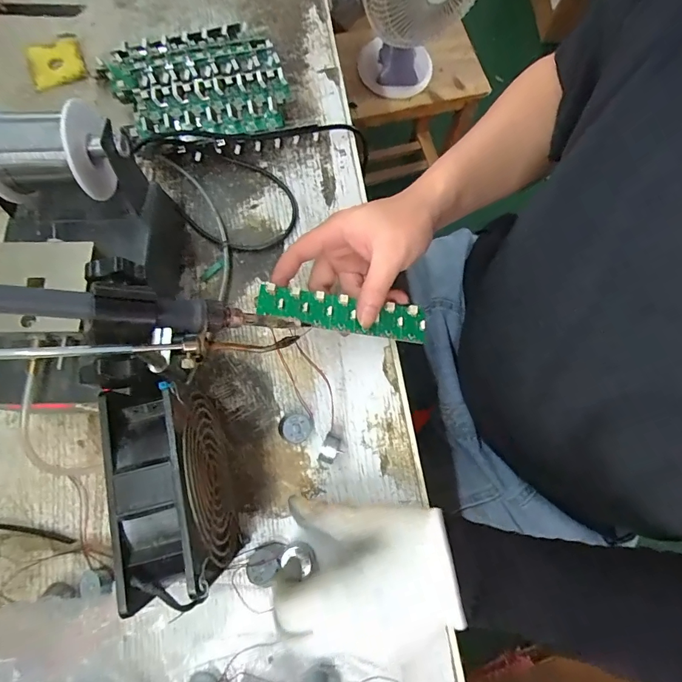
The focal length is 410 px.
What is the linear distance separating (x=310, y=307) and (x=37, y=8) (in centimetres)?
48.9

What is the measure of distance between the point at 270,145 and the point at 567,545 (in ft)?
1.429

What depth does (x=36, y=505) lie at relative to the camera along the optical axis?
1.080 feet

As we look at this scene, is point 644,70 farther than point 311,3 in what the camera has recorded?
No

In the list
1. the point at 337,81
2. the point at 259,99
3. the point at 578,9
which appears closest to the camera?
the point at 259,99

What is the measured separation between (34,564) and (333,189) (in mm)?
408

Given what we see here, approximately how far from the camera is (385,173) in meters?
1.083

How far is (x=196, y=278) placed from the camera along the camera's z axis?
15.13 inches

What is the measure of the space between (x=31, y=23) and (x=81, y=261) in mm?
370

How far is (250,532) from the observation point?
328 millimetres

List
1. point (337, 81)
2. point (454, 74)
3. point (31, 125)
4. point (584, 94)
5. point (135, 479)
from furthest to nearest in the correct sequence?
point (454, 74)
point (337, 81)
point (584, 94)
point (31, 125)
point (135, 479)

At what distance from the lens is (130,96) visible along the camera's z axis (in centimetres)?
40.1

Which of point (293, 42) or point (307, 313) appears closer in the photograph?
point (307, 313)

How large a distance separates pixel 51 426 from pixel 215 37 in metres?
0.400

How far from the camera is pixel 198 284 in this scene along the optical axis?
382 millimetres

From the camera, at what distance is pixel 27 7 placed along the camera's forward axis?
463 mm

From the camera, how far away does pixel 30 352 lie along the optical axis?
209 millimetres

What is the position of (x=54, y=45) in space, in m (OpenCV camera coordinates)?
(-0.310, -0.321, 0.444)

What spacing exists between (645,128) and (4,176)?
40.7 cm

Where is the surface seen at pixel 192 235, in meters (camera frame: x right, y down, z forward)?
(-0.143, -0.101, 0.393)

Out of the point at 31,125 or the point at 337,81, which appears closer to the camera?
the point at 31,125

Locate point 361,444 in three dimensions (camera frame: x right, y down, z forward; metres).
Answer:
(0.018, 0.088, 0.347)

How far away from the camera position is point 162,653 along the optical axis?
0.984 ft
